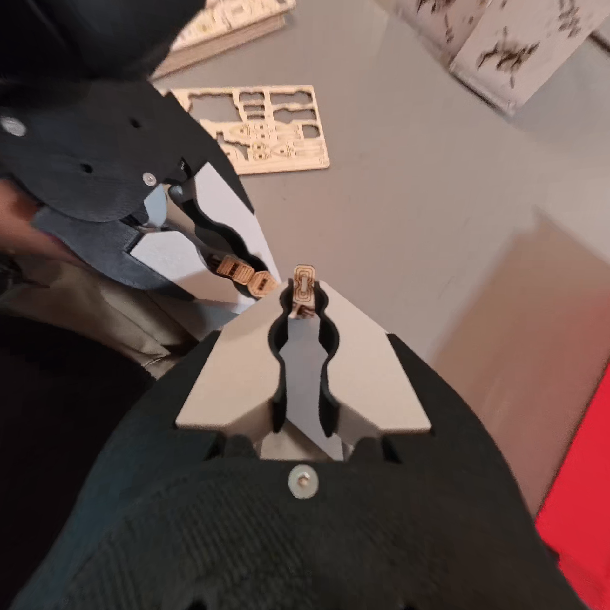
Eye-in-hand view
**Question:** Work out how far pixel [253, 130] is from the camera's viewpoint.
1. 55.4cm
2. 15.7cm
3. 23.9cm
4. 36.4cm
**Answer:** 3

**Question:** Work out how far pixel [164, 354] is from the camera's viewpoint.
1. 27.5cm
2. 48.3cm
**Answer:** 1

**Question:** Work out how far pixel [511, 272] is from the camera's viewpoint.
1. 5.3cm
2. 2.5cm
3. 24.9cm
4. 11.5cm
**Answer:** 3

**Question:** Work out how far pixel [27, 358] is from the camera's viewpoint.
1. 19.0cm
2. 2.6cm
3. 5.0cm
4. 9.7cm
**Answer:** 1

**Question:** Work out how far pixel [277, 28] is from the camera's viewpoint.
1. 26.3cm
2. 40.7cm
**Answer:** 1

